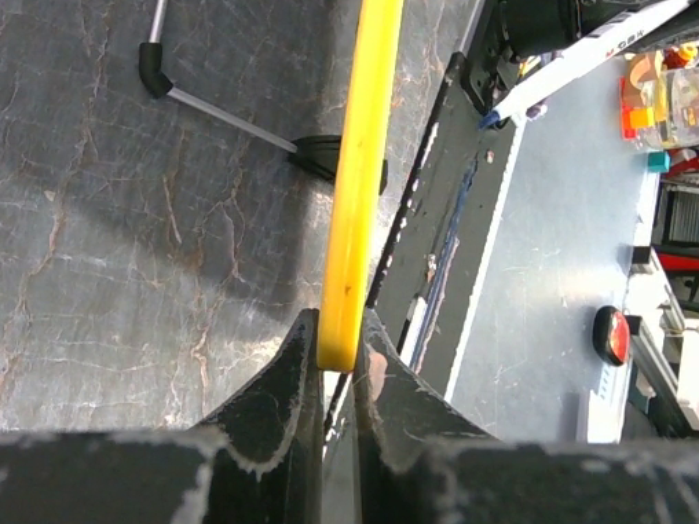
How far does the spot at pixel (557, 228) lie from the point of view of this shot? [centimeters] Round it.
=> 66 centimeters
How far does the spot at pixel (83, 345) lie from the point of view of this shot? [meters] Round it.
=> 0.26 meters
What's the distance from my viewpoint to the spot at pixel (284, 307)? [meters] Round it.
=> 0.35 meters
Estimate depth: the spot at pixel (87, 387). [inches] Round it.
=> 10 inches
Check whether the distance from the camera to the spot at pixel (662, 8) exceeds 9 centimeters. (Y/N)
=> Y
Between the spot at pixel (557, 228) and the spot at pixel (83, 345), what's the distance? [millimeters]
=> 534 millimeters
